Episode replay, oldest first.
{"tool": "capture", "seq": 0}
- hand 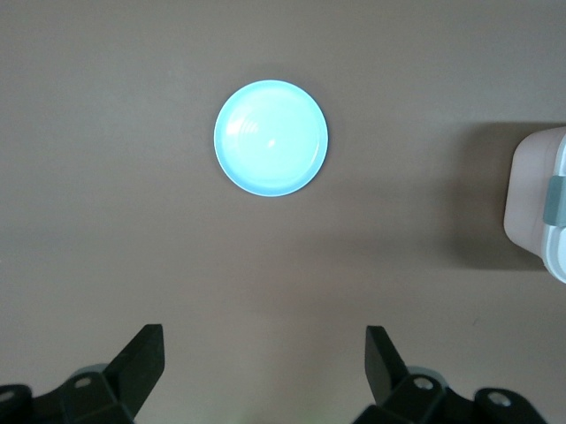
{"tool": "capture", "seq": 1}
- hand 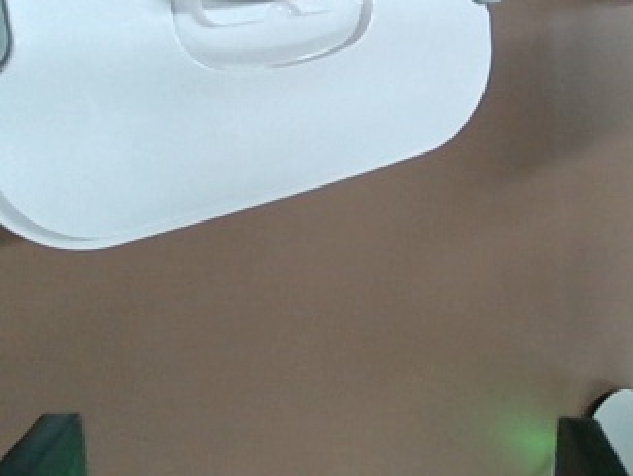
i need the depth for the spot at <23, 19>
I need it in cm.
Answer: About 33.0 cm.
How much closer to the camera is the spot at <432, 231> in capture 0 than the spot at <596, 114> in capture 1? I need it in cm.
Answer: 24.1 cm.
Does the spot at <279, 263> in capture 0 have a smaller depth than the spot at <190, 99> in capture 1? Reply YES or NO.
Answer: NO.
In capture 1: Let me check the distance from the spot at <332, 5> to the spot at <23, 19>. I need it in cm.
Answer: About 16.4 cm.
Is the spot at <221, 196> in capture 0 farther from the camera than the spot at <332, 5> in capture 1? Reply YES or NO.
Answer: YES.
